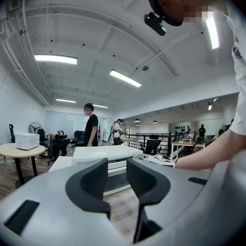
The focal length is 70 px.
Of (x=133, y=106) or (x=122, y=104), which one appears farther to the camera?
(x=122, y=104)

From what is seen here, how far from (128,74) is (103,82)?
4.720 ft

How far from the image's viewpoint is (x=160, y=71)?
8.094 ft

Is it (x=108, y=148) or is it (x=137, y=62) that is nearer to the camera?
(x=108, y=148)

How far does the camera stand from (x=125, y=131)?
5783 mm

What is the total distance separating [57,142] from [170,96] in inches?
166.32

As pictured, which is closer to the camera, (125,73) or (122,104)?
(125,73)

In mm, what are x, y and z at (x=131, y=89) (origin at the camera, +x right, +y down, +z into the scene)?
(537, -1985, 4035)

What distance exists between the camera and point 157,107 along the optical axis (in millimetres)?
3165

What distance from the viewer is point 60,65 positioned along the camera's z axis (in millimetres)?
1943

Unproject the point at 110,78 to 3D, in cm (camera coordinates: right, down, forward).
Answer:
(-57.7, -219.8, 322.4)

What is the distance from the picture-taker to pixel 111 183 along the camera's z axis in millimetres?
374

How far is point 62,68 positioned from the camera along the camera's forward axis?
6.958 ft

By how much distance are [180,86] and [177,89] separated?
0.535ft

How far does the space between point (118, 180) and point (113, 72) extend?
236.6 centimetres

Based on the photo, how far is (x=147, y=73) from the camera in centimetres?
265.5

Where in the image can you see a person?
(91, 126)

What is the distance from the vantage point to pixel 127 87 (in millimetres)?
3906
